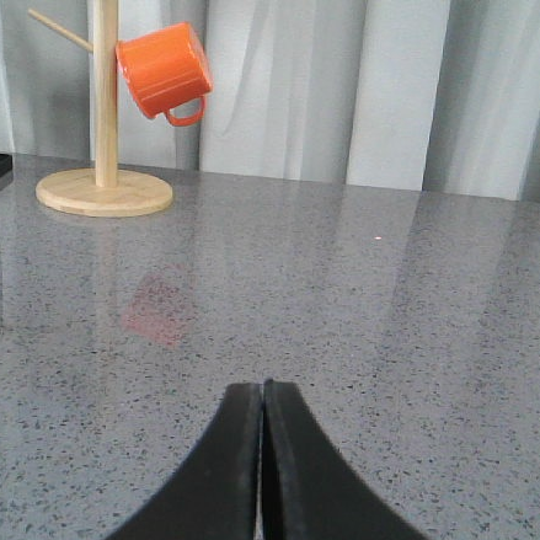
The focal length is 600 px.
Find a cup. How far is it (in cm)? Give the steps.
Position in the image: (162, 64)
Opposite edges: (153, 32), (183, 125)
Size in pixels = sqrt((183 - 153)**2 + (125 - 32)**2) = 98 px
Real size ~ 8.8 cm
Depth = focal length * real size / size in pixels = 600 * 8.8 / 98 = 53.9 cm
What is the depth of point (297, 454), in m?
0.09
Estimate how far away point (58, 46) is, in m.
0.70
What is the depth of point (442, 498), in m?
0.27
